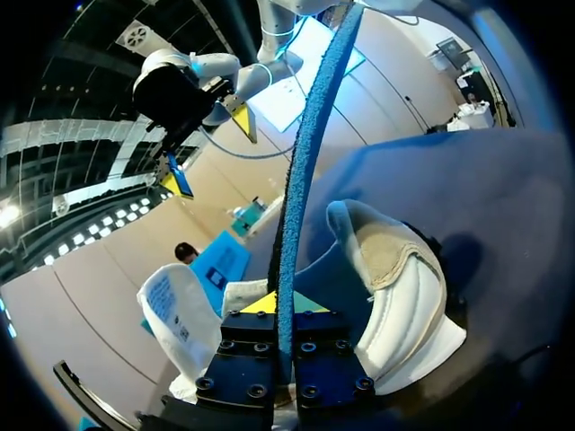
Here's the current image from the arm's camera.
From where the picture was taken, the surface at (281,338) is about 7.0 centimeters away.
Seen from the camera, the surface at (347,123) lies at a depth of 183.7 centimeters.
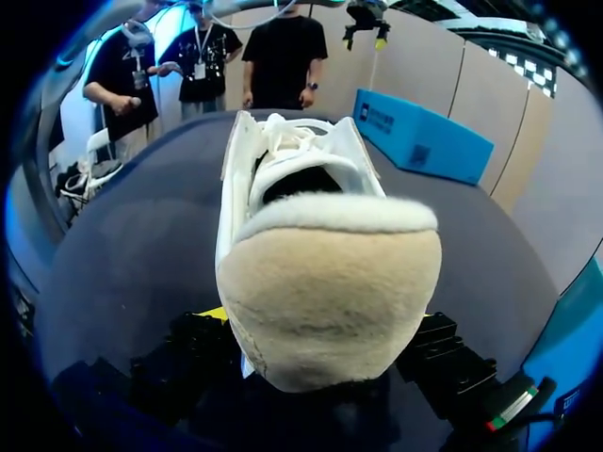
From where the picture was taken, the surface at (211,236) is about 18.0 centimeters away.
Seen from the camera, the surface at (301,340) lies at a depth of 5.2 centimeters.
